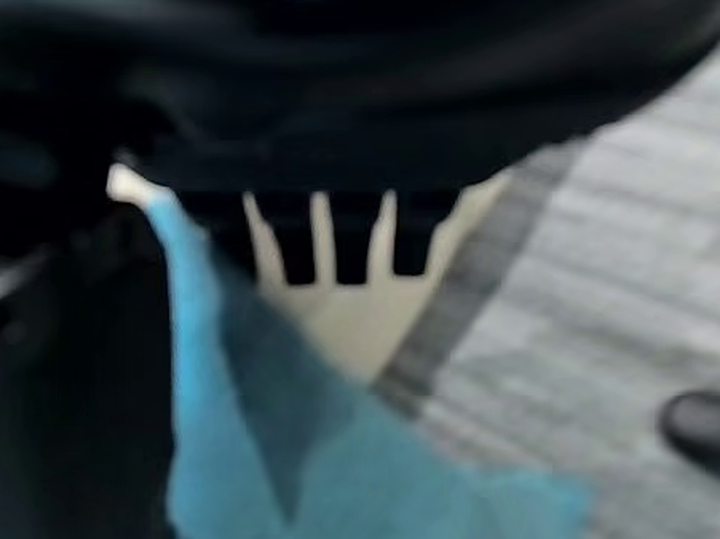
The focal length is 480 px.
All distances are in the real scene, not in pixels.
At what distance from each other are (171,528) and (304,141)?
84 mm

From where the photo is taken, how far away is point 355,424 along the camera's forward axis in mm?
166

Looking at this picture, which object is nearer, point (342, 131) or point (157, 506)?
point (342, 131)

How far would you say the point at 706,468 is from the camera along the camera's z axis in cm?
43.5

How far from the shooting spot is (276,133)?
59 millimetres

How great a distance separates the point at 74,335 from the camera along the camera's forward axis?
6.2 centimetres

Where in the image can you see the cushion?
(364,525)

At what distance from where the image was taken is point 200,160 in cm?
7.1

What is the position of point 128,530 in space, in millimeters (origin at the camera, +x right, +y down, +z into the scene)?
(-40, 46, 82)

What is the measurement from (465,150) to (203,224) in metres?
0.07

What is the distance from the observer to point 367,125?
0.06 m

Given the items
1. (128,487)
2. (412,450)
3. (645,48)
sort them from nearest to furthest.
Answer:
(645,48)
(128,487)
(412,450)

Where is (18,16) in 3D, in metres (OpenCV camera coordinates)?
(-0.032, -0.024, 0.045)

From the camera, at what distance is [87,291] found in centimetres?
6.3

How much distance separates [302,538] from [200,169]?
0.12 m

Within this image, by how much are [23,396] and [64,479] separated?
0.02 metres

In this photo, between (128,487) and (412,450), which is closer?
(128,487)

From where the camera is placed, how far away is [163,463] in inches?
3.43
